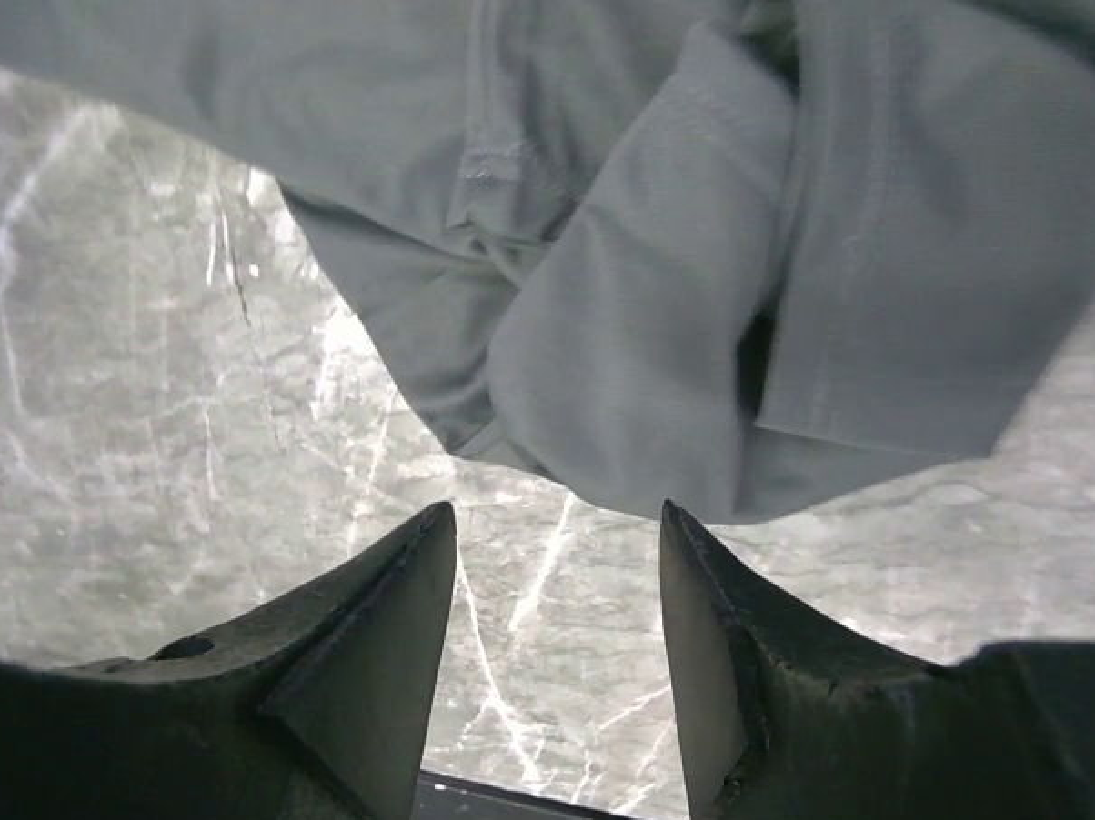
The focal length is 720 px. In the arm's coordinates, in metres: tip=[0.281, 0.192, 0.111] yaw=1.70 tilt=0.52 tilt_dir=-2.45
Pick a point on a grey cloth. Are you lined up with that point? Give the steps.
Grey cloth: at (562, 204)
Where the gripper would land: (625, 413)
Offset right in the image: about -0.024 m
Offset up in the image: about 0.054 m
Image right, in the arm's axes = (cos(yaw), sin(yaw)) = (cos(1.70), sin(1.70)) = (-0.129, 0.992)
Image up, in the arm's axes = (-sin(yaw), cos(yaw)) = (-0.992, -0.129)
Move = offset right * image right + offset up * image up = -0.024 * (-0.129, 0.992) + 0.054 * (-0.992, -0.129) = (-0.050, -0.031) m
Goal = tip + move = (0.281, 0.192) + (-0.050, -0.031) = (0.231, 0.161) m
Length of the move = sqrt((-0.050)^2 + (-0.031)^2) = 0.059 m
Lined up (within 0.02 m)? 0.059 >= 0.02, so no
